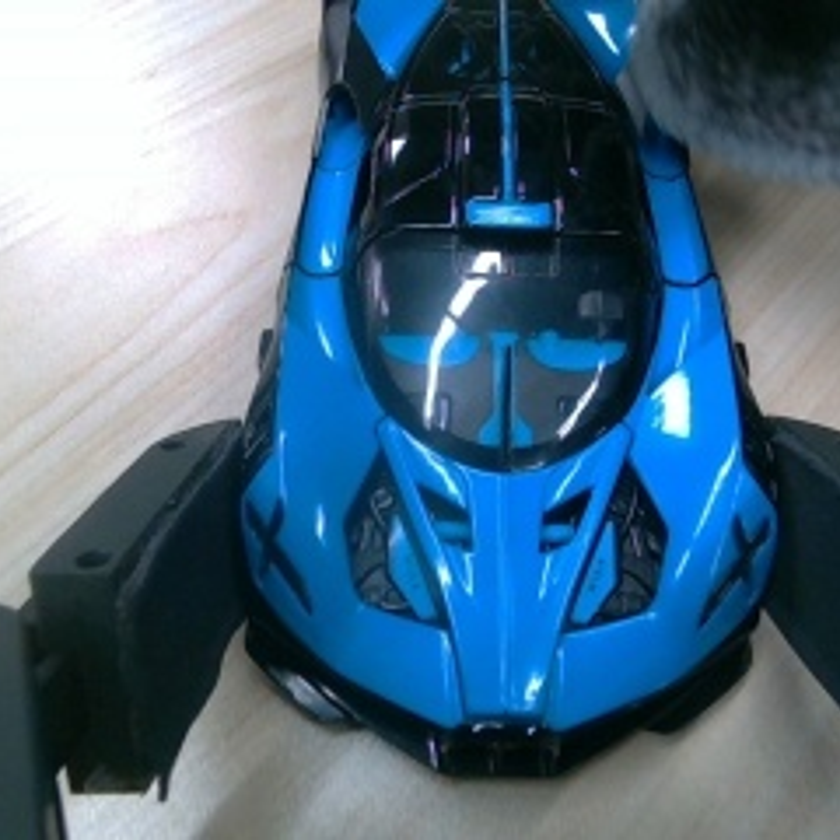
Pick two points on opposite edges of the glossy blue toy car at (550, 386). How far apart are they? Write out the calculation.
True size ≈ 5.7 cm
Edge pixels: (260, 386), (743, 386)
Size in the image = 743 − 260 = 483 px
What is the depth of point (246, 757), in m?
0.101
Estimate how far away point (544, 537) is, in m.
0.081
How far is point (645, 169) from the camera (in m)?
0.099
